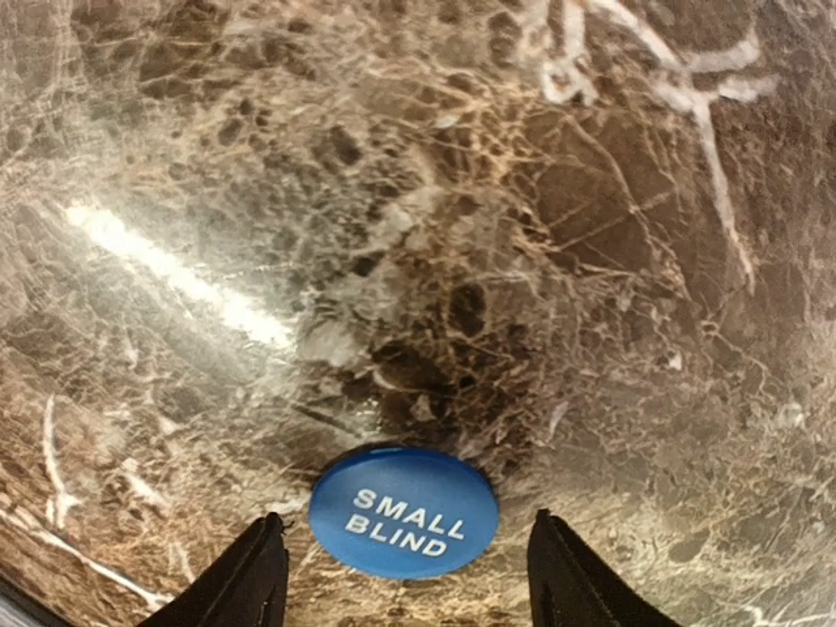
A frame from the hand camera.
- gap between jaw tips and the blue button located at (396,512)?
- It measures 0.5in.
